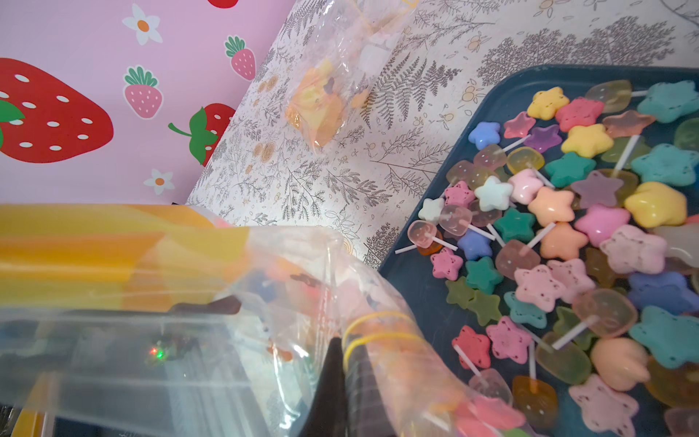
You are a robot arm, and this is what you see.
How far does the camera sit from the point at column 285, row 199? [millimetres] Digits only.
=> 369
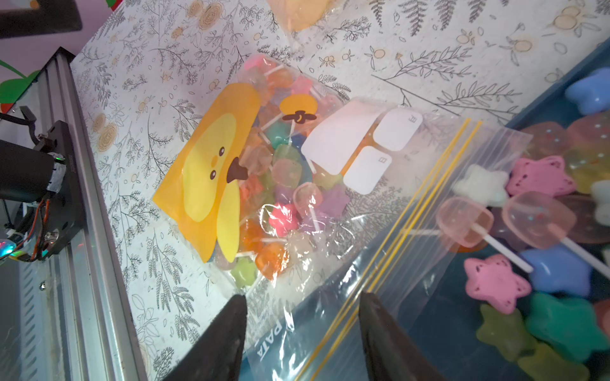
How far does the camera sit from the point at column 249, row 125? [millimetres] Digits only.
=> 168
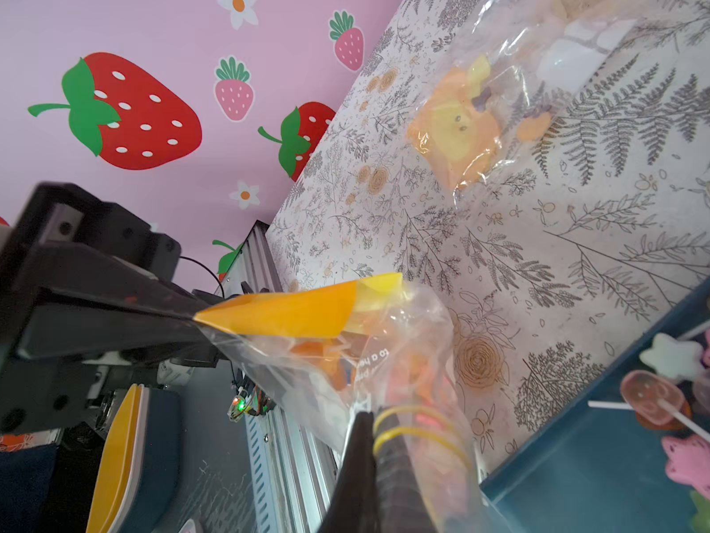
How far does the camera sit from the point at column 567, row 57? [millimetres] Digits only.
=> 252
